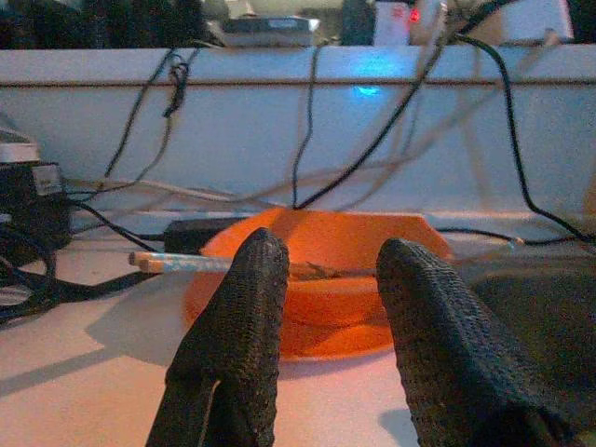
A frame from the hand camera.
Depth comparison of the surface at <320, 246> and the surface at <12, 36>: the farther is the surface at <12, 36>.
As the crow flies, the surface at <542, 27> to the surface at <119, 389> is 0.49 meters.
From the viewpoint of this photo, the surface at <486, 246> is 0.46 meters away.
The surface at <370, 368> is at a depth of 0.24 meters.
